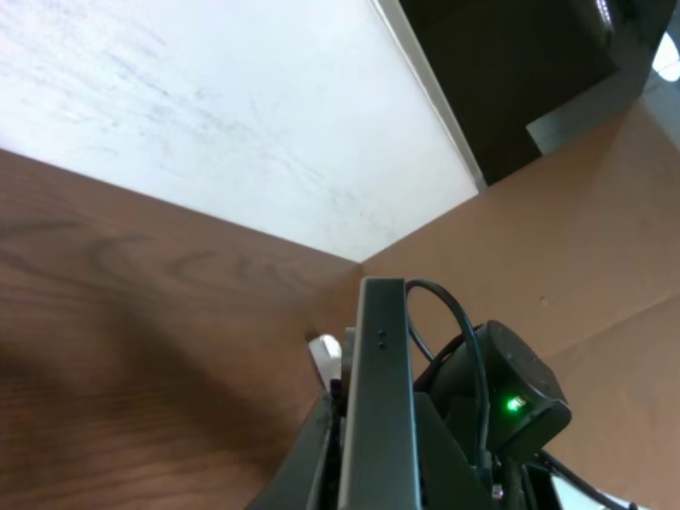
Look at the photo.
Question: how far is the spot at pixel (x=92, y=30) from the spot at pixel (x=165, y=58) in real life
Answer: The spot at pixel (x=92, y=30) lies at a distance from the spot at pixel (x=165, y=58) of about 63 millimeters.

Question: How far is the spot at pixel (x=165, y=58) from me, looking through this camera?
Answer: In this image, the depth of the spot at pixel (x=165, y=58) is roughly 438 millimeters.

Question: Please determine how far apart the spot at pixel (x=208, y=213) and the spot at pixel (x=114, y=336) are.
Answer: Taking depth into account, the spot at pixel (x=208, y=213) and the spot at pixel (x=114, y=336) are 291 millimeters apart.

Question: Compute the norm of the vector from the spot at pixel (x=264, y=182) to the spot at pixel (x=258, y=367).
Answer: The 3D distance between the spot at pixel (x=264, y=182) and the spot at pixel (x=258, y=367) comes to 266 millimeters.

Question: Between the spot at pixel (x=258, y=367) and the spot at pixel (x=114, y=336), what's closest to the camera?
Answer: Measured from the camera, the closer of the spot at pixel (x=258, y=367) and the spot at pixel (x=114, y=336) is the spot at pixel (x=114, y=336).

Question: Would you say the spot at pixel (x=92, y=30) sits under 600 millimeters away from the camera? (Y/N)
Answer: Y.

Question: Guess how far the spot at pixel (x=264, y=182) is from the lens.
Answer: The camera is separated from the spot at pixel (x=264, y=182) by 692 millimeters.

Question: How far off is the spot at pixel (x=190, y=183) from whoever took this picture?
Answer: The spot at pixel (x=190, y=183) appears at a camera distance of 625 millimeters.

